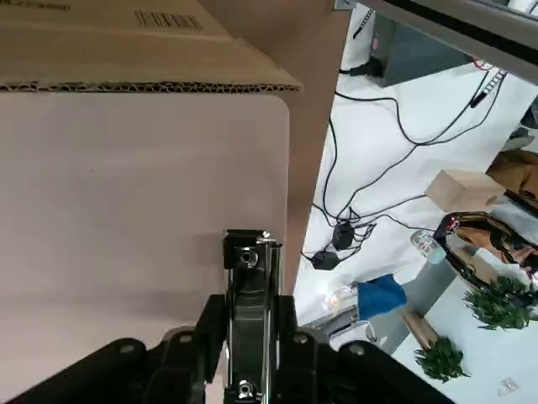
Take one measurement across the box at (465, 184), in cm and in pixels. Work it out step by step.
True size ≈ 12.2 cm
Opposite edges: (465, 171), (465, 210)
Size in the image = 210 - 171 = 39 px
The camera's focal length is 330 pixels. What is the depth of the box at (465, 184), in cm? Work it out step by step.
Distance = focal length × true size / size in the image = 330 × 12.2 / 39 = 103.2 cm
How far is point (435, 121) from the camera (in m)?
0.80
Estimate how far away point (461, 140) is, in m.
0.90
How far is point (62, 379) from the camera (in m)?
0.09
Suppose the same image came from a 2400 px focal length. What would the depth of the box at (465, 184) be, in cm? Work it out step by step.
Distance = focal length × true size / size in the image = 2400 × 12.2 / 39 = 750.8 cm
